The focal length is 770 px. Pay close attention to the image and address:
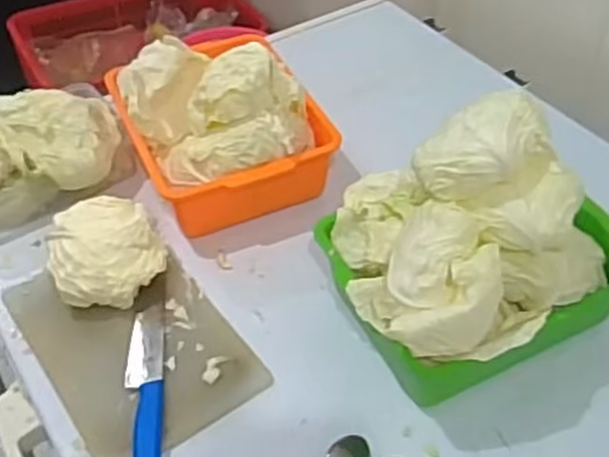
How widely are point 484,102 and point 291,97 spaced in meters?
0.30

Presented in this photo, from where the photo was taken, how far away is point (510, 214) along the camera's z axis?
0.71m

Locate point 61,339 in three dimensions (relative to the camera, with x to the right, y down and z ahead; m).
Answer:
(-0.286, 0.131, 0.920)

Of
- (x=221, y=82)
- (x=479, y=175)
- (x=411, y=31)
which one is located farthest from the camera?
(x=411, y=31)

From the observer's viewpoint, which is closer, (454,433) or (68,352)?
(454,433)

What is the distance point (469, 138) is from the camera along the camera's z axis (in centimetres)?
70.1

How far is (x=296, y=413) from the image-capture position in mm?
811

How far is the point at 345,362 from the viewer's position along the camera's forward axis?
2.779 feet

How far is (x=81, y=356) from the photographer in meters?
0.91

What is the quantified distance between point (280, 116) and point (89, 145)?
25.0cm

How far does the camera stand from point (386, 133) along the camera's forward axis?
119.1 centimetres

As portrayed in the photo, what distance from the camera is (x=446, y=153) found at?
0.71 m

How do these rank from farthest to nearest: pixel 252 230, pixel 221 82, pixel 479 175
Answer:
pixel 252 230, pixel 221 82, pixel 479 175

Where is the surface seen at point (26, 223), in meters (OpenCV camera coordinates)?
(-0.366, -0.007, 1.024)

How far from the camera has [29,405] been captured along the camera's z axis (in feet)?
2.79

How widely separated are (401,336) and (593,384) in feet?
0.84

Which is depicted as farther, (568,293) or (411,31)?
(411,31)

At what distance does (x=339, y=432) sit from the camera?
0.79 metres

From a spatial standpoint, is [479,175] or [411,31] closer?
[479,175]

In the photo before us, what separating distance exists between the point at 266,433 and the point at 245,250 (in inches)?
10.03

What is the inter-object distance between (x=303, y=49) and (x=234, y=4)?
1110 mm

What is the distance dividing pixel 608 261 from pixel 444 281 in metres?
0.24

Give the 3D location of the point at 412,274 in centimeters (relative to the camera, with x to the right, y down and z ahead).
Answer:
(9.8, 4.2, 69.5)
